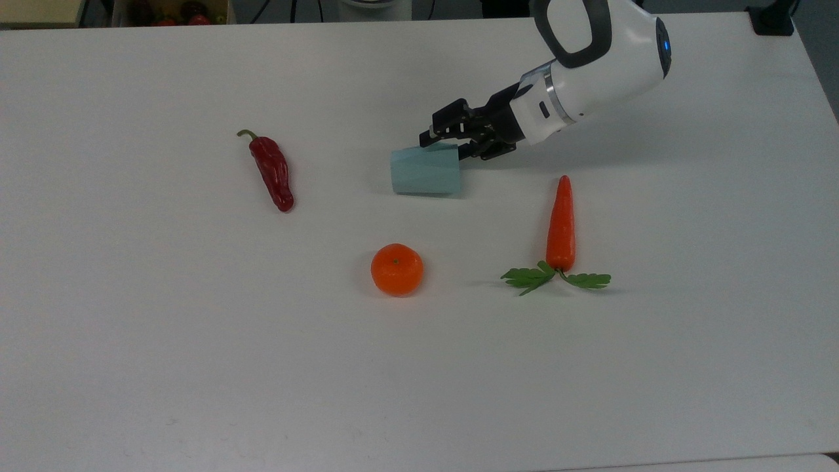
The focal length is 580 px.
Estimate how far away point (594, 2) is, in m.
0.671
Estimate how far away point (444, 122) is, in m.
0.816
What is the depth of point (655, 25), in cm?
67.4
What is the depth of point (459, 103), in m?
0.802
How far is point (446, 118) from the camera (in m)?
0.815
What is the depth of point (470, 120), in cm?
82.0
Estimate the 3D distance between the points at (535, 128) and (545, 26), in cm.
12.1
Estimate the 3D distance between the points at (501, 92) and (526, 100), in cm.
9.4
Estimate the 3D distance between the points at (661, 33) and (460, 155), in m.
0.340
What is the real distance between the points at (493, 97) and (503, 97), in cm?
1.9
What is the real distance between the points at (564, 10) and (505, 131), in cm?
17.6
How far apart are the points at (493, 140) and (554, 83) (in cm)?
13.8
